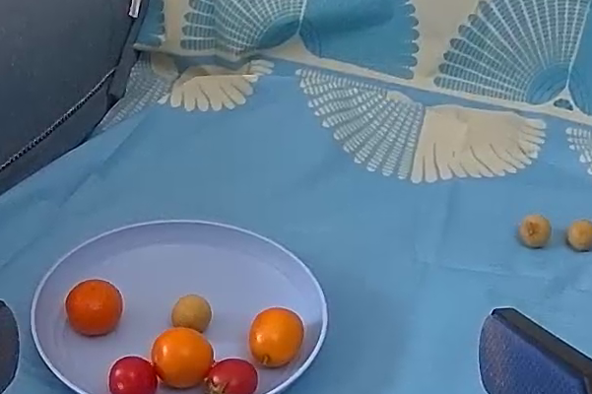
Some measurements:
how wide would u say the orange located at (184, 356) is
Around 1.4 in
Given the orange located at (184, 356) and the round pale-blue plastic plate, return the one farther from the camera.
The round pale-blue plastic plate
